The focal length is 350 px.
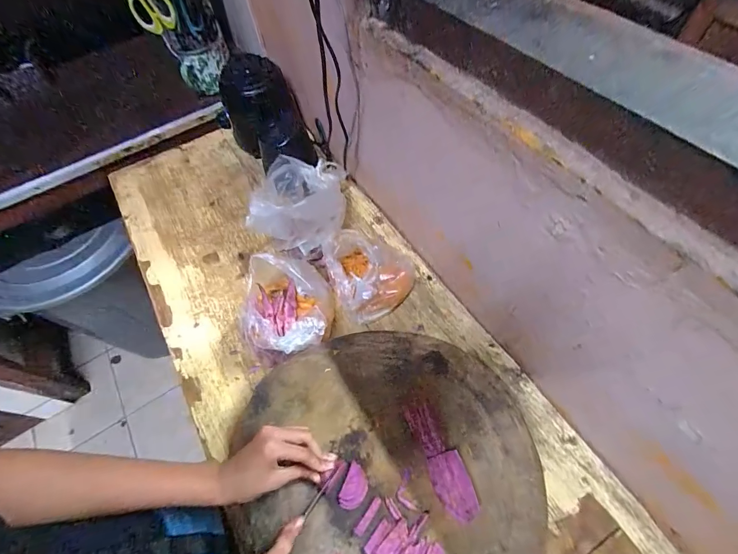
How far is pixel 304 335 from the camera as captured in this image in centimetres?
47.3

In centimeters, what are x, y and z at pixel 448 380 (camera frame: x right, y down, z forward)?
(10.5, 13.7, 46.9)

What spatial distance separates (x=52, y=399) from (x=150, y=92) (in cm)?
100.9

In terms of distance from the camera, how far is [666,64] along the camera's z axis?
259 millimetres

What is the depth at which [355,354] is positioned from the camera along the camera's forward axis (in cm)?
49.3

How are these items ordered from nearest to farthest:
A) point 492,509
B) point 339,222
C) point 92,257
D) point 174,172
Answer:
point 492,509 → point 339,222 → point 174,172 → point 92,257

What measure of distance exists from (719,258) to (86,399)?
162.8 cm

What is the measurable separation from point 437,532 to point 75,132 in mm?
1132

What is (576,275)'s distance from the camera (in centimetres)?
33.3

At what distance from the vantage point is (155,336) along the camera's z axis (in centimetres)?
125.9

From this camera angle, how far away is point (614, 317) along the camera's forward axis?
1.050 ft

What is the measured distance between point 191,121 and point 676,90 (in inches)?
33.28

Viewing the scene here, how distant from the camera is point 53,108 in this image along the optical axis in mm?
838

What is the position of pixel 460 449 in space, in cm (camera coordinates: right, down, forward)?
(10.9, 20.7, 42.5)

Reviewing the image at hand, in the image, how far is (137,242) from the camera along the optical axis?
26.93 inches

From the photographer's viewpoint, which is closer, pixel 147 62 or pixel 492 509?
pixel 492 509

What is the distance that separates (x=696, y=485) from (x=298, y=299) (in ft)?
1.642

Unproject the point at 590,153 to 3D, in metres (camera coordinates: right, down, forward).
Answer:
(0.178, -0.099, 0.284)

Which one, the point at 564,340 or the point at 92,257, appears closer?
the point at 564,340

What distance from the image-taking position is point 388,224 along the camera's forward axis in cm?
68.2

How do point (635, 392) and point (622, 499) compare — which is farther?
point (622, 499)

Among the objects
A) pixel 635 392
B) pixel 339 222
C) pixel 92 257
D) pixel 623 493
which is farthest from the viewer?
pixel 92 257

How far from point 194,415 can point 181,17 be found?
29.21 inches
